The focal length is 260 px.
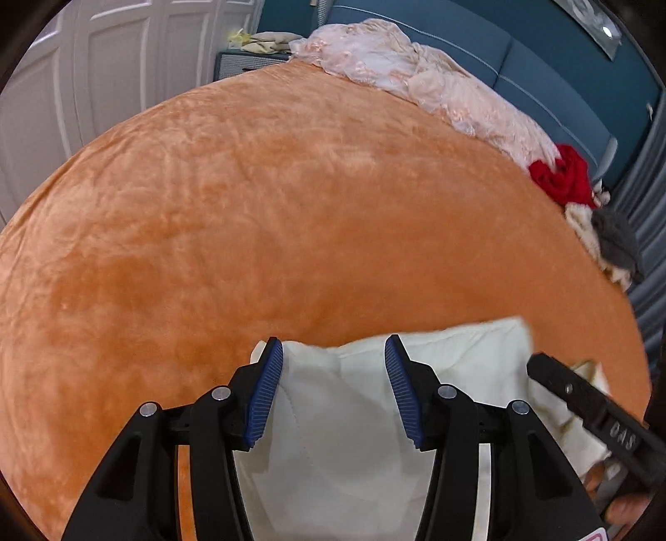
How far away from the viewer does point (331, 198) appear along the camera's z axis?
0.784 ft

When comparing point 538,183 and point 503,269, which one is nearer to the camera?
point 503,269

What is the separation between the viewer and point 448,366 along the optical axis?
0.138 metres

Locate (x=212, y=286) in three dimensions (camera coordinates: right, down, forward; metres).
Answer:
(-0.079, 0.005, 0.153)

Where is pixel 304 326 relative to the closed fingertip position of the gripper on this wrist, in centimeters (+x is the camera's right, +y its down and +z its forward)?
(-1.8, -0.5, 2.8)

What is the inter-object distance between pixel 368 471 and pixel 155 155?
0.331 m

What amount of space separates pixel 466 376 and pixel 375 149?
12.73 inches

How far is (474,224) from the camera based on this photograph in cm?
30.0

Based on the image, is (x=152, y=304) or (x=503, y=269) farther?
(x=503, y=269)

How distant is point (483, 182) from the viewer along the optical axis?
41.7 centimetres

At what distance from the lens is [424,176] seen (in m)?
0.335

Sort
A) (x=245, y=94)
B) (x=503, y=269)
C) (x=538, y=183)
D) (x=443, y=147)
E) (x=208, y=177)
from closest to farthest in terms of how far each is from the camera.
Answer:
1. (x=208, y=177)
2. (x=503, y=269)
3. (x=245, y=94)
4. (x=443, y=147)
5. (x=538, y=183)

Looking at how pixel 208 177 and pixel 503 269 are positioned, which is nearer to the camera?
pixel 208 177

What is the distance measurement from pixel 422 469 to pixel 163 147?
1.209ft

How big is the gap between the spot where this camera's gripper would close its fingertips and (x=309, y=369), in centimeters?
1.8

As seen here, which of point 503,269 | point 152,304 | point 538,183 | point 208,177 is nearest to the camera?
point 152,304

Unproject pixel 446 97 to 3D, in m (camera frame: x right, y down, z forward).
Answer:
(0.385, -0.619, 0.656)

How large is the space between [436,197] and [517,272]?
14.7 centimetres

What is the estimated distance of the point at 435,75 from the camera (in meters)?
0.635

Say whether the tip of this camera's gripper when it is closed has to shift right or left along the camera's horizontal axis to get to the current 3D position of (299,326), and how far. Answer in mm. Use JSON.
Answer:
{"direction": "left", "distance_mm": 21}

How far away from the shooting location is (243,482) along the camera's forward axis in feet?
0.297

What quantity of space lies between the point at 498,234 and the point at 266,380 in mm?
358

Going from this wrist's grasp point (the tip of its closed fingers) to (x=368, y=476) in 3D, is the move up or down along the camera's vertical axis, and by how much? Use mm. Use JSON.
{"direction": "down", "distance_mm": 63}

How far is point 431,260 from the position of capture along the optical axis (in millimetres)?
230

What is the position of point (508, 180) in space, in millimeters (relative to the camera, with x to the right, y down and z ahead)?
(445, -250, 511)

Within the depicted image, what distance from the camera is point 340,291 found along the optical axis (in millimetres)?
181
